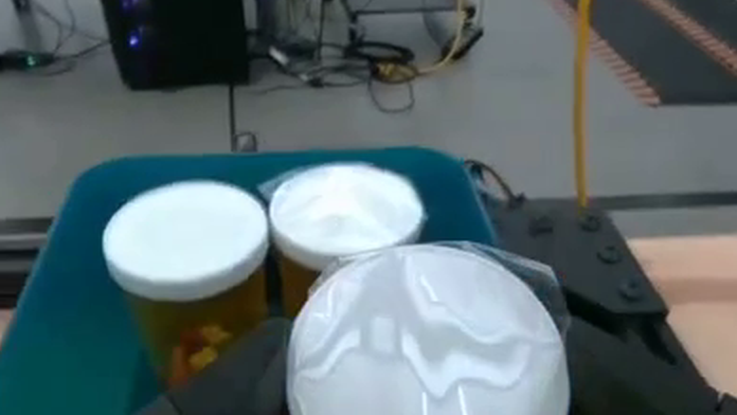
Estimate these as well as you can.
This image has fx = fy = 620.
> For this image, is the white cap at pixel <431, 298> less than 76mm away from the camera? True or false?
False
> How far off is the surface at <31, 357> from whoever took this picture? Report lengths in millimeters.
I'd say 150mm.
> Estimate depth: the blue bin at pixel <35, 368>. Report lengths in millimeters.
Maybe 148mm.
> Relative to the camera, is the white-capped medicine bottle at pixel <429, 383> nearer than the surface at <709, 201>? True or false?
True
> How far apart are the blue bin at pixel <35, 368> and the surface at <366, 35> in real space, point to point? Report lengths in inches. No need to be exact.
Close to 104in.
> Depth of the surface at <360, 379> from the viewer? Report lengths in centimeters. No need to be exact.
Close to 9cm.
